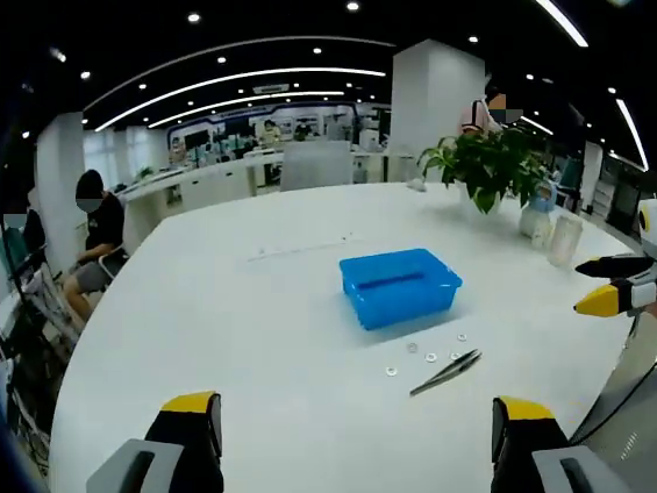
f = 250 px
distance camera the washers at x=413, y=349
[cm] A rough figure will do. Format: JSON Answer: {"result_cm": 29}
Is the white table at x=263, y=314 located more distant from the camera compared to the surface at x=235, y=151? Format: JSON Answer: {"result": false}
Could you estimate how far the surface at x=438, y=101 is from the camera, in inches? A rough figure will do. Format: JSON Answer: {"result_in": 89}
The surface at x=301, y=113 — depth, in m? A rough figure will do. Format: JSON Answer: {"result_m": 4.63}
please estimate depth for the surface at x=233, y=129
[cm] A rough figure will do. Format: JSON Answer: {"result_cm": 443}
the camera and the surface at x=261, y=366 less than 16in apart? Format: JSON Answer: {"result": true}
